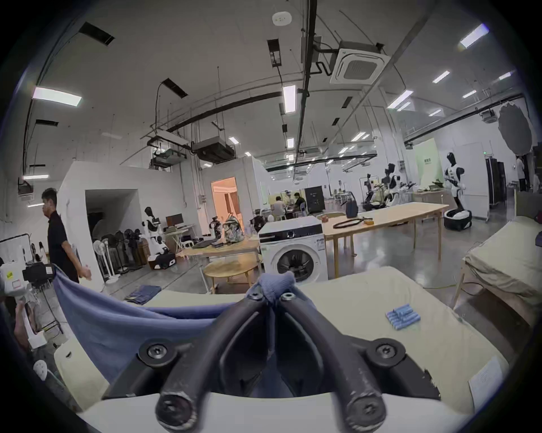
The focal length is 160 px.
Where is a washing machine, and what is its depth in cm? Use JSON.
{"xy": [292, 245], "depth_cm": 142.0}
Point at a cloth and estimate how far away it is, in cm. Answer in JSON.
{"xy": [144, 293], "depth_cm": 90.5}
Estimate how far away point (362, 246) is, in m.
2.829
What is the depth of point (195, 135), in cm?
567.6
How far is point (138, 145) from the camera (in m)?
5.118
